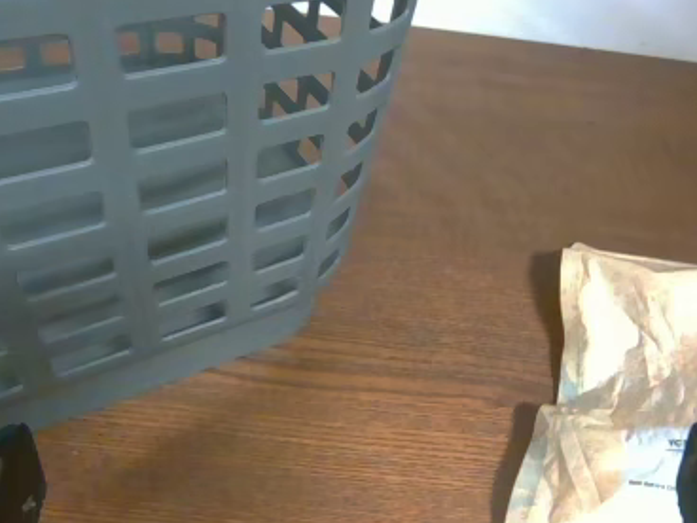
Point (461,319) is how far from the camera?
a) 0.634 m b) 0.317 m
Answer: b)
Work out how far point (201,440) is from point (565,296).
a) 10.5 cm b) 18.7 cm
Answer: b)
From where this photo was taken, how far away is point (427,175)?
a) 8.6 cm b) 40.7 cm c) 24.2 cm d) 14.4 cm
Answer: b)
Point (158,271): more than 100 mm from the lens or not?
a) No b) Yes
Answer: b)
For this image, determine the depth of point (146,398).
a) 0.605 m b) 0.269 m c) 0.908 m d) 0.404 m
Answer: b)
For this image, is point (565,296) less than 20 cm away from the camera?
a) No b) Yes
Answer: a)
